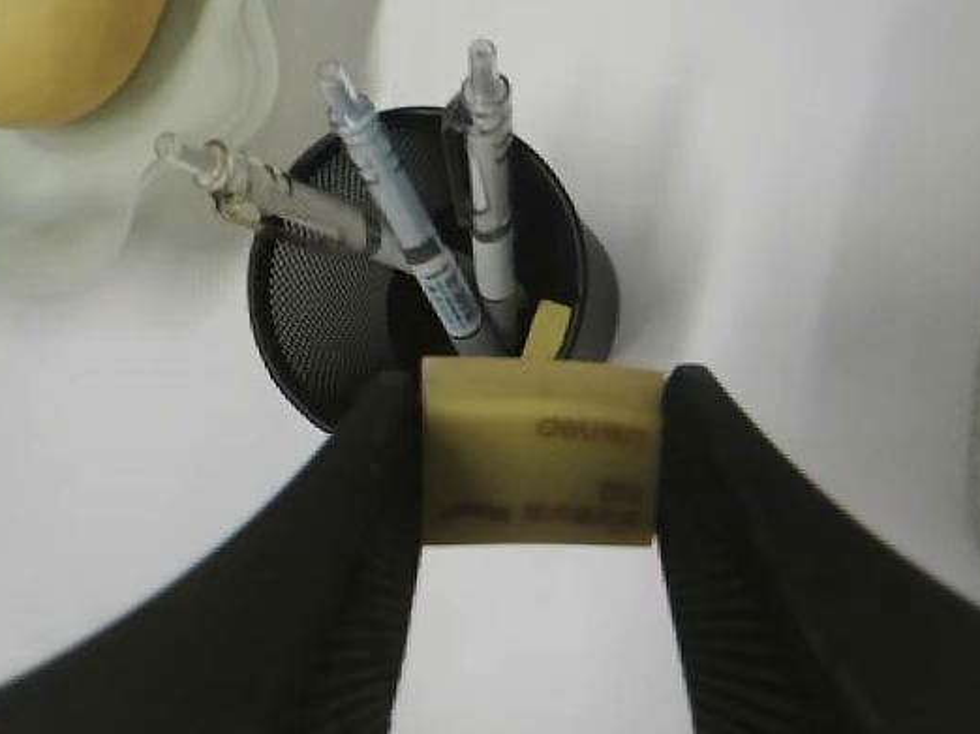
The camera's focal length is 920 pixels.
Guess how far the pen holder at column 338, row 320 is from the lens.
Close to 25.7cm.

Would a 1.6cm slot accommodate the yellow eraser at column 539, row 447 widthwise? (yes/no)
No.

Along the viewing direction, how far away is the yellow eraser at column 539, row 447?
The yellow eraser at column 539, row 447 sits about 11.0cm away.

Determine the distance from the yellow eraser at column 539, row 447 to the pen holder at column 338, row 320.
Roughly 15.8cm.

